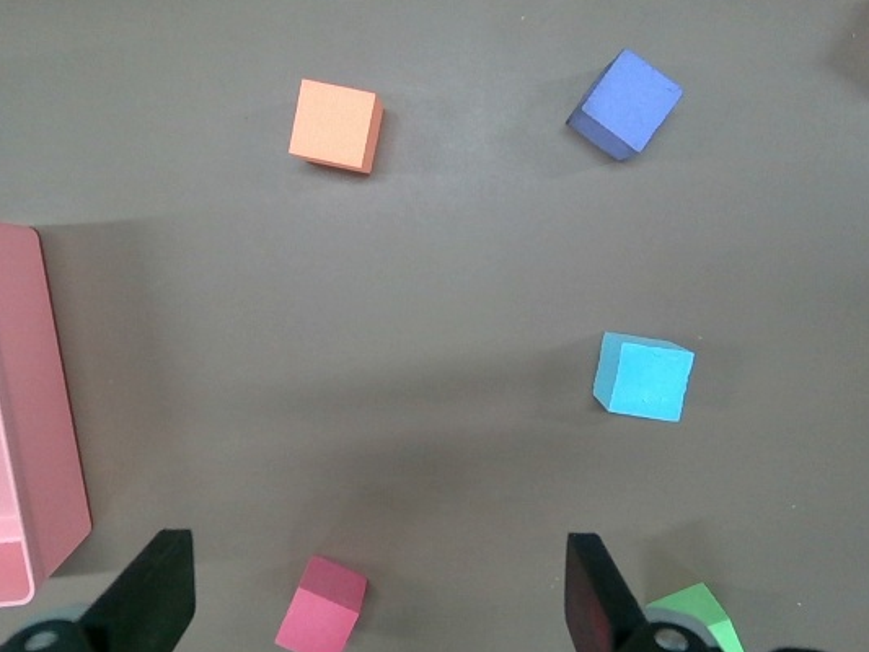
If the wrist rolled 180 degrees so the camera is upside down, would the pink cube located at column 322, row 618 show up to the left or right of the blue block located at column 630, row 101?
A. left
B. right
B. right
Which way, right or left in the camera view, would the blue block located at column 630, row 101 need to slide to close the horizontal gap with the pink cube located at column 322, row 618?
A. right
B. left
B. left
